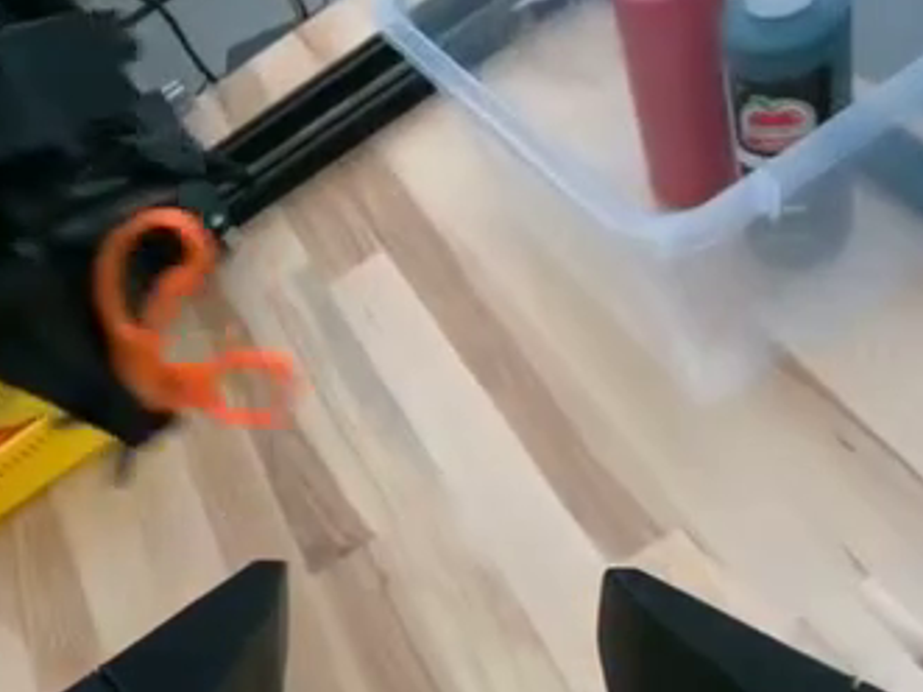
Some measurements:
Question: the 3d offset from hand to the red bottle at (653,20) in hand frame
Answer: right by 0.119 m, then up by 0.093 m, then forward by 0.352 m

Question: What's the depth of the orange-handled scissors at (177,386) in this frame?
Answer: around 0.331 m

Question: Give me the side offset to the orange-handled scissors at (177,386), measured from the fingertips.
Answer: left by 0.079 m

